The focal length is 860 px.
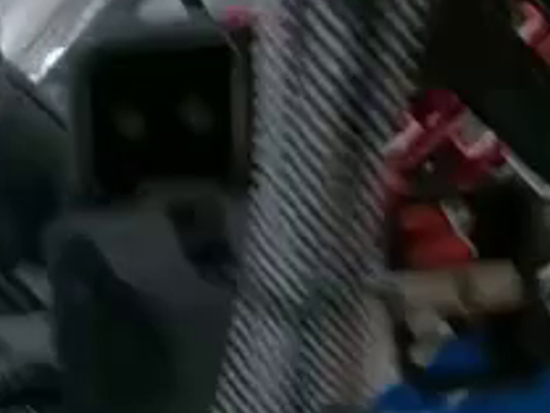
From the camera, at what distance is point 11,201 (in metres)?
0.281

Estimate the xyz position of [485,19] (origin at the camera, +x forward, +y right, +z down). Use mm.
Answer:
(553, 117, -107)

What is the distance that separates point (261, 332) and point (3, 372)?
0.301ft

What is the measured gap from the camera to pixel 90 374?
0.635 feet

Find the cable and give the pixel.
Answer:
(311, 267)

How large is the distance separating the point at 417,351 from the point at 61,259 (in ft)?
0.351

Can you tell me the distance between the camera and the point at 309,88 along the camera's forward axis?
0.466 ft

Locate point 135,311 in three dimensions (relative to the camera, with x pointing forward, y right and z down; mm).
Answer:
(191, -31, 24)

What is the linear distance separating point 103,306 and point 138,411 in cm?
2.5

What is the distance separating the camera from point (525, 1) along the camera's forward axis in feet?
7.258

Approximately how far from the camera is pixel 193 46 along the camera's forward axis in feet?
0.810

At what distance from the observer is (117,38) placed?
0.244 m

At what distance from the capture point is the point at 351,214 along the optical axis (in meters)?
0.145

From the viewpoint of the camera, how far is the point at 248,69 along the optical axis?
25.3 cm
